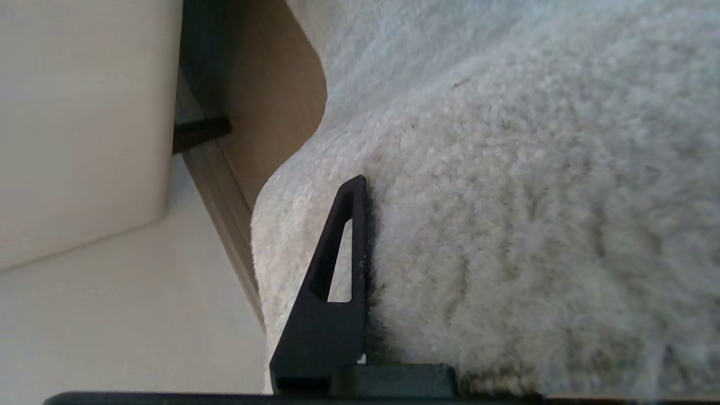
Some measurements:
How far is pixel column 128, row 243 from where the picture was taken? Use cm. 59.3 cm
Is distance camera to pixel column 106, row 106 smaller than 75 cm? yes
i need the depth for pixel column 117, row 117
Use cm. 36.8 cm
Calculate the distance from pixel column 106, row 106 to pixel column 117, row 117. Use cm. 2.3 cm
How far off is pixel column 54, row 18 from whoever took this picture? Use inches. 9.9 in
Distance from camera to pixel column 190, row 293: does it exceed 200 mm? yes
